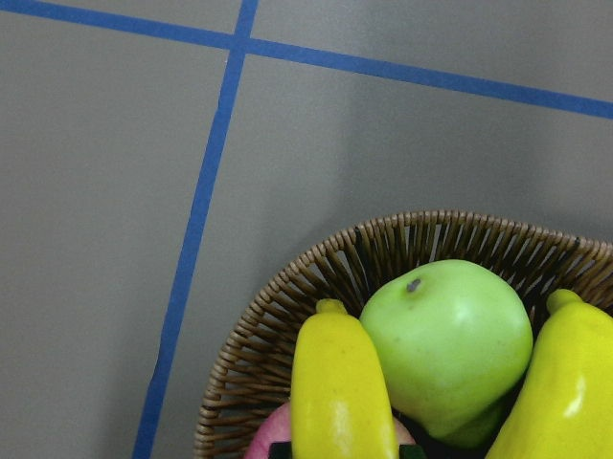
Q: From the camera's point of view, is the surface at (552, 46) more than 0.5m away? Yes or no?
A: no
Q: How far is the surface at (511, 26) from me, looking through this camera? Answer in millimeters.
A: Maybe 267mm.
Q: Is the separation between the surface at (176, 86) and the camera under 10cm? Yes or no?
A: no
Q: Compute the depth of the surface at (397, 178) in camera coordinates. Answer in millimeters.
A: Close to 258mm.
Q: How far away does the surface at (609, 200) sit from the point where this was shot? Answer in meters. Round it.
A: It's roughly 0.25m from the lens.
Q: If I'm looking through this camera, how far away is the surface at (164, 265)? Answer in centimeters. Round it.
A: 26cm or so.
